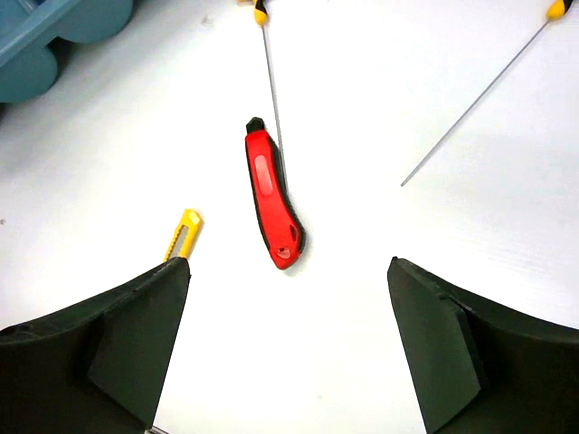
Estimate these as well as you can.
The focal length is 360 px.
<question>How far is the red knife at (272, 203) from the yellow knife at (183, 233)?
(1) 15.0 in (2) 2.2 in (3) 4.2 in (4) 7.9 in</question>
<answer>3</answer>
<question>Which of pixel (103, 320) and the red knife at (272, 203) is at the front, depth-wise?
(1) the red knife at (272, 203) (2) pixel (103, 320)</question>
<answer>2</answer>
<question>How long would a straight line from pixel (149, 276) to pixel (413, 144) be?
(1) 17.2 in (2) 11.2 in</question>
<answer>2</answer>
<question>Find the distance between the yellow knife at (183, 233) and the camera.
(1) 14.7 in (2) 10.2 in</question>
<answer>1</answer>
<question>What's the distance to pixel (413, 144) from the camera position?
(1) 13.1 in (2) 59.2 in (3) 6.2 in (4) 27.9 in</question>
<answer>1</answer>
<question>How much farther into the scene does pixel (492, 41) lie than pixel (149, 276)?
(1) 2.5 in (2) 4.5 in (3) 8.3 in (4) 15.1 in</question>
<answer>3</answer>
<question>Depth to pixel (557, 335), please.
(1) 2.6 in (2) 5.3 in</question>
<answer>1</answer>
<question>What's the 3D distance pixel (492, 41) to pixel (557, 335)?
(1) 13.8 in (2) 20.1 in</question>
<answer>1</answer>
